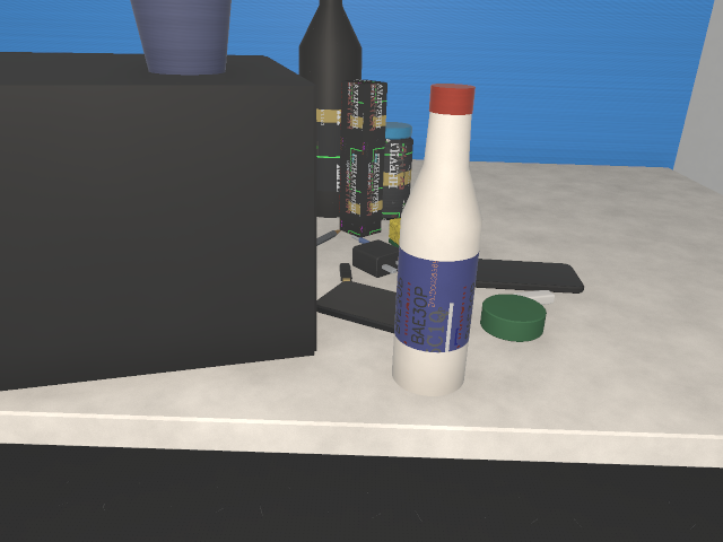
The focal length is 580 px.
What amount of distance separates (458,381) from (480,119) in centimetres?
85.2

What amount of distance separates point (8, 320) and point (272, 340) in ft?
0.65

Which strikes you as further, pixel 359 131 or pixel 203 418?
pixel 359 131

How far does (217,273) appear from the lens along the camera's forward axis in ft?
1.50

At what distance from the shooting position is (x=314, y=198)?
1.506 feet

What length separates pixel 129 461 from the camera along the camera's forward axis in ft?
4.38

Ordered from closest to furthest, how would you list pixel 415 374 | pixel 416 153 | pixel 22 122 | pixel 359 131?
1. pixel 22 122
2. pixel 415 374
3. pixel 359 131
4. pixel 416 153

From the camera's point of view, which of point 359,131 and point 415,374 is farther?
point 359,131

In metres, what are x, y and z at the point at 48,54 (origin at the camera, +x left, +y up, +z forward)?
(0.338, 0.233, 0.628)

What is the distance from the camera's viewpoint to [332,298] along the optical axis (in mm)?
593

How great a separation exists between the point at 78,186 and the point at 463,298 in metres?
0.28

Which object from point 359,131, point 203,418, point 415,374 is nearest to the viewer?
point 203,418

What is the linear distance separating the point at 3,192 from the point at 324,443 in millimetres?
283

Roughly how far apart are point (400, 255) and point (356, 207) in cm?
34.4

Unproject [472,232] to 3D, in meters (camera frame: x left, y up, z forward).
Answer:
(-0.079, 0.028, 0.411)

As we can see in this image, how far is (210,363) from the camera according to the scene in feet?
1.59

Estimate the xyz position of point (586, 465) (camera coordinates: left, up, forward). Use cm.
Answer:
(-52.8, -45.7, 136.5)

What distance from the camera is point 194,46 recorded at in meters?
0.46

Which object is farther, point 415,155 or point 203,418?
point 415,155

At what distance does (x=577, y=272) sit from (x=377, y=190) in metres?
0.27

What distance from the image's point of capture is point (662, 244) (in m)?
0.79

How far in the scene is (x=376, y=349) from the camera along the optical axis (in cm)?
52.1

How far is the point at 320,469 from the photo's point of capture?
133.0 cm
